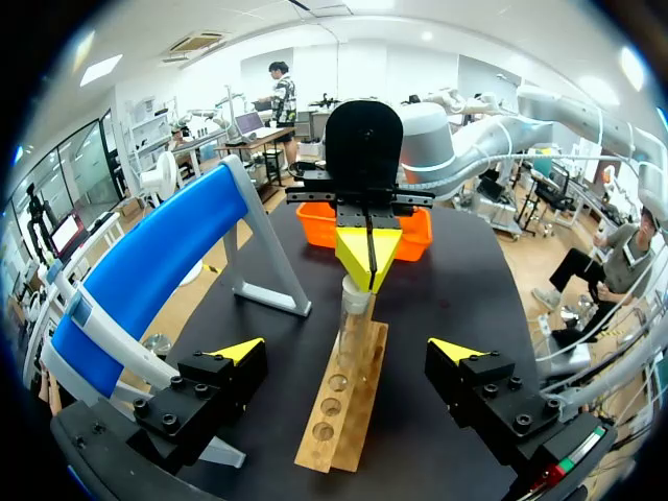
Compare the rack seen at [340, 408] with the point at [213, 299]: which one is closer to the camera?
The rack seen at [340, 408] sits closer.
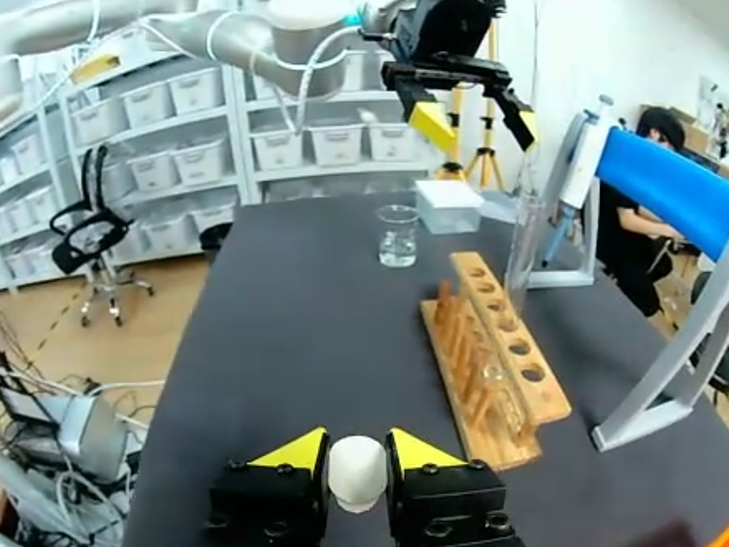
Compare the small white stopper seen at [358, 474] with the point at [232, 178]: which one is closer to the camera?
The small white stopper seen at [358, 474] sits closer.
